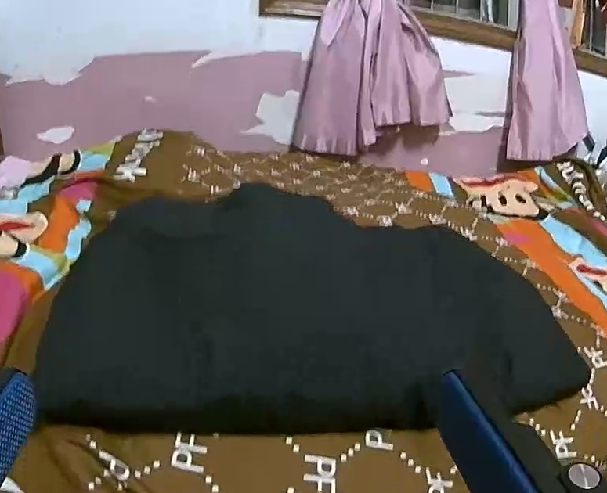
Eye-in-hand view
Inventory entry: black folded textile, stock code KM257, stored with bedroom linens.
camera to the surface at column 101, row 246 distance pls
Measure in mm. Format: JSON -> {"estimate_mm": 426}
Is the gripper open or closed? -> Wide open.
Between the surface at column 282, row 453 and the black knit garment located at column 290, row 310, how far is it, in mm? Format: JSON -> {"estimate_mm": 118}
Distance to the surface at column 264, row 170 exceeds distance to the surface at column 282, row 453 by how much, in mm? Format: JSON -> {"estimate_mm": 902}
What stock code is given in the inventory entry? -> The stock code is KM257.
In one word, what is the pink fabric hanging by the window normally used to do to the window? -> Cover
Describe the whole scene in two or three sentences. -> A piece of black fabric, possibly a folded garment, lies on a bed covered with a brown patterned sheet that has colorful cartoon designs at the sides. Behind it is a wall with peeling white and mauve paint, and pinkish-purple curtains hang by a window. Parts of a blue and black gripper show at the lower edges.
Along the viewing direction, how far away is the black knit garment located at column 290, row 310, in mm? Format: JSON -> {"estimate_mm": 388}
